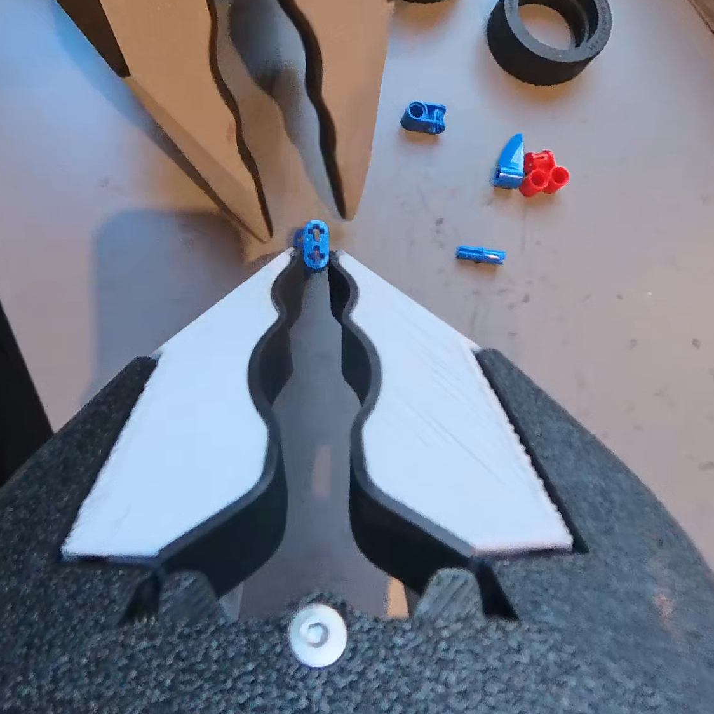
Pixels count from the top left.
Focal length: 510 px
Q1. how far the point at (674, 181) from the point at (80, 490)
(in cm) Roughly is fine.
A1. It comes to 22 cm.

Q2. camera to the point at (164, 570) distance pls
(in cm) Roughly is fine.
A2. 6 cm, roughly.

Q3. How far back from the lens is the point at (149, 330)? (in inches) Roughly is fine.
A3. About 6 in.

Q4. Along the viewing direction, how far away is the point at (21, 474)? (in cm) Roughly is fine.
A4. Its depth is about 7 cm.

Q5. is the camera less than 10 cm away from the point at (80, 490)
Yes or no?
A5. yes

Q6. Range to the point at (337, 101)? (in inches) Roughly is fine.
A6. It's roughly 5 in from the lens.

